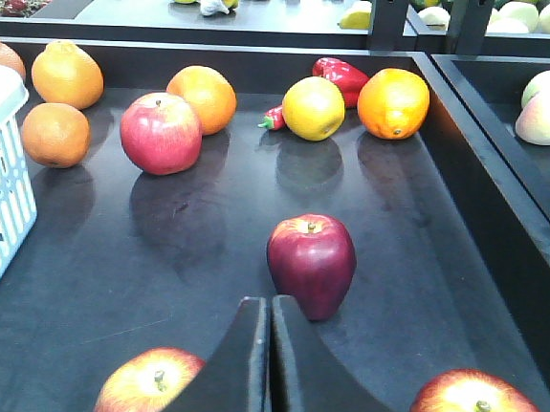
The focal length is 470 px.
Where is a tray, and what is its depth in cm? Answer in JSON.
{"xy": [134, 262], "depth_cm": 46.4}
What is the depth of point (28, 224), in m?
0.483
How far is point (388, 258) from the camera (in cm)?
45.8
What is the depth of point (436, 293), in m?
0.422
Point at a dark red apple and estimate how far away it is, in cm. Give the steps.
Location: (162, 136)
Edge pixels: (160, 93), (160, 174)
Span in the image = 174 - 93 = 81 px
Real span ≈ 9.7 cm
Depth = focal length × real span / span in the image = 470 × 9.7 / 81 = 56.3 cm
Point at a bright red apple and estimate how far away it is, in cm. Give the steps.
Location: (310, 248)
Edge pixels: (299, 216), (329, 317)
Span in the image = √((329 - 299)² + (317 - 216)²) = 105 px
Real span ≈ 8.8 cm
Depth = focal length × real span / span in the image = 470 × 8.8 / 105 = 39.4 cm
